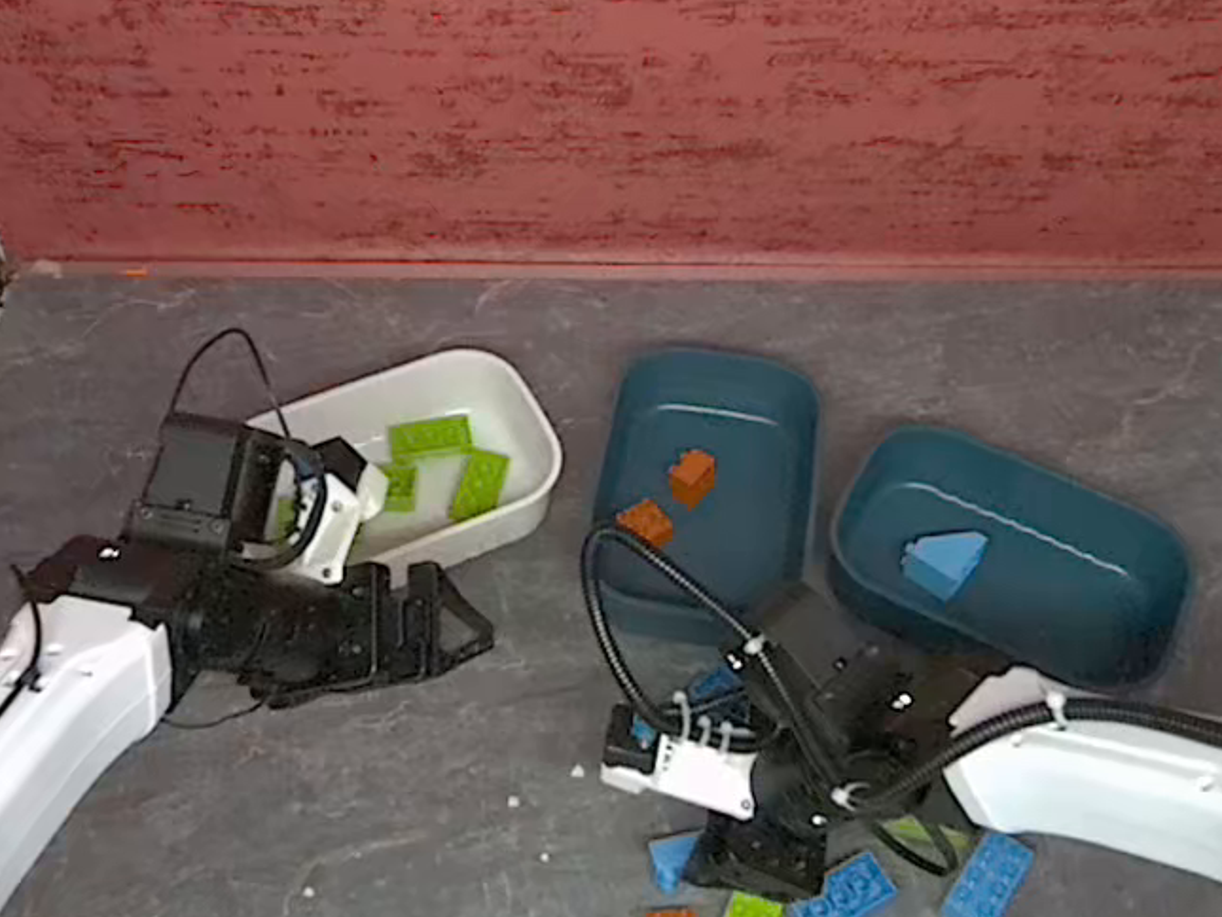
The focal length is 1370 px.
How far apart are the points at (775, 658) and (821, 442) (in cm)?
36.3
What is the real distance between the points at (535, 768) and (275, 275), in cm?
54.7
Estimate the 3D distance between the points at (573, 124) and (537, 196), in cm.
9.3
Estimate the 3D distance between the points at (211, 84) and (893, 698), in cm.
76.0
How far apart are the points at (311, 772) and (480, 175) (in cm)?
53.1
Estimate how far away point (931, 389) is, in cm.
117.6
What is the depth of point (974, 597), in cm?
103.4
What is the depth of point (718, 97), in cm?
113.3
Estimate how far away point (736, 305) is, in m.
1.24
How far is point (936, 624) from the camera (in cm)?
94.9
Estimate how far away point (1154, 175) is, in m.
1.21
